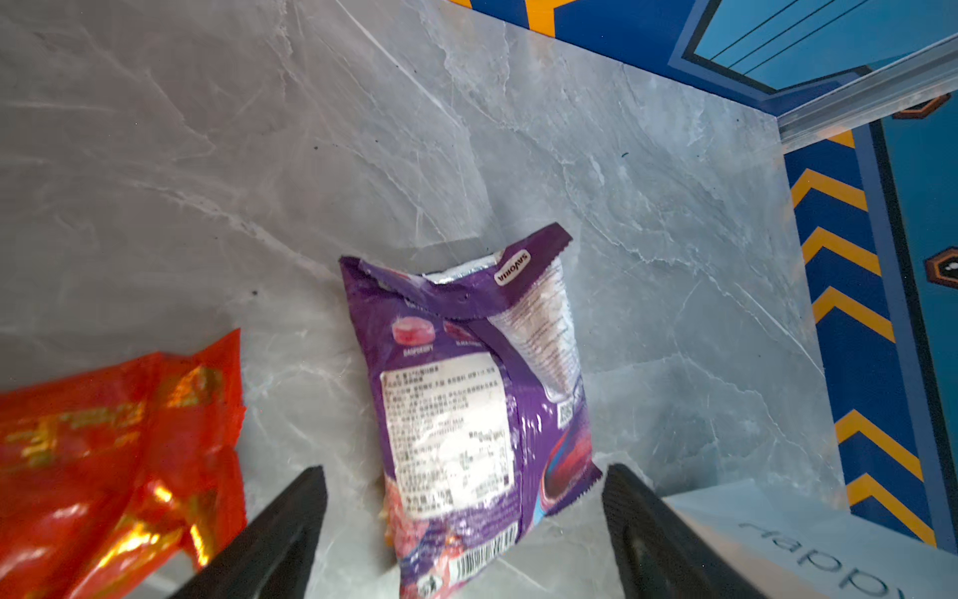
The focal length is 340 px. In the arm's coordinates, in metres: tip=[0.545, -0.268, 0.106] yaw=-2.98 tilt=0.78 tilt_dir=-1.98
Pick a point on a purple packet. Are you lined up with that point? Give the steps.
Purple packet: pixel (466, 394)
Spot straight below the gripper: (409, 447)
Offset right in the image ≈ 0.020 m
Offset up in the image ≈ 0.020 m
Image right, in the arm's axes = (cos(yaw), sin(yaw)) = (cos(-2.98), sin(-2.98)) = (-0.987, -0.161)
Image up, in the arm's axes = (-sin(yaw), cos(yaw)) = (0.161, -0.987)
Move = offset right × image right + offset up × image up = 0.020 × (-0.987, -0.161) + 0.020 × (0.161, -0.987) = (-0.017, -0.023) m
Goal = tip + move = (0.545, -0.268) + (-0.017, -0.023) = (0.528, -0.291) m
Distance to move = √((-0.017)² + (-0.023)²) = 0.029 m
Lined up (within 0.02 m)? 0.029 ≥ 0.02, so no
